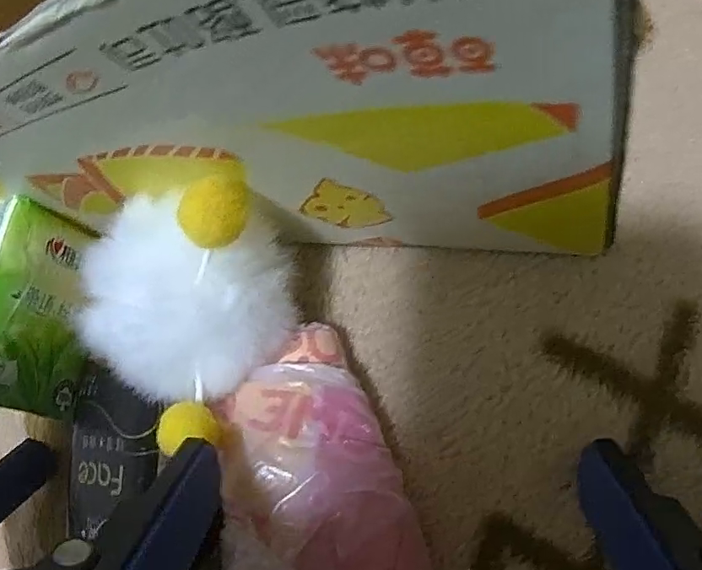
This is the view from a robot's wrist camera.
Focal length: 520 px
So which is further, the spot at x=266, y=497 or the spot at x=173, y=0?
(A) the spot at x=266, y=497
(B) the spot at x=173, y=0
(A)
depth from camera for the spot at x=306, y=232
(A) 31.5 cm
(B) 3.3 cm
(C) 14.8 cm
(D) 7.0 cm
(C)
What's the distance to the spot at x=39, y=201 from the camera position?
(A) 7.9 cm
(B) 16.0 cm
(B)
